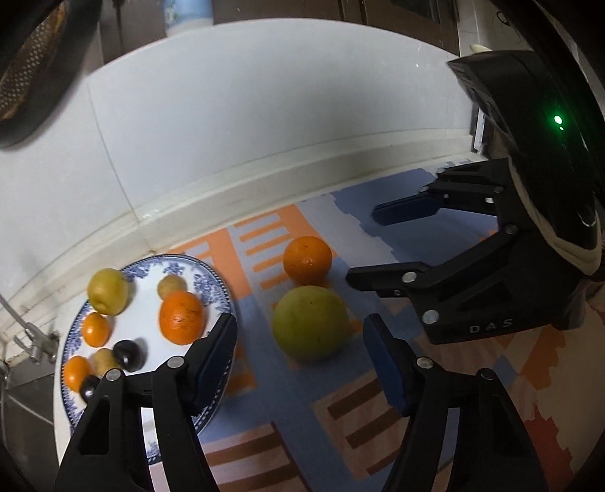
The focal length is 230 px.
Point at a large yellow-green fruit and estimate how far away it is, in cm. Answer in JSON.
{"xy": [310, 322], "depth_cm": 12.6}
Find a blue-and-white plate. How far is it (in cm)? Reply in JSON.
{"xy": [211, 280], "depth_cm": 19.4}
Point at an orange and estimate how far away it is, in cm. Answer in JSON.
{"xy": [307, 260], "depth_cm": 17.8}
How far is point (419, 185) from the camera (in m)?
0.299
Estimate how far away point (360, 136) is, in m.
0.311
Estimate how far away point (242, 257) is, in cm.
22.7
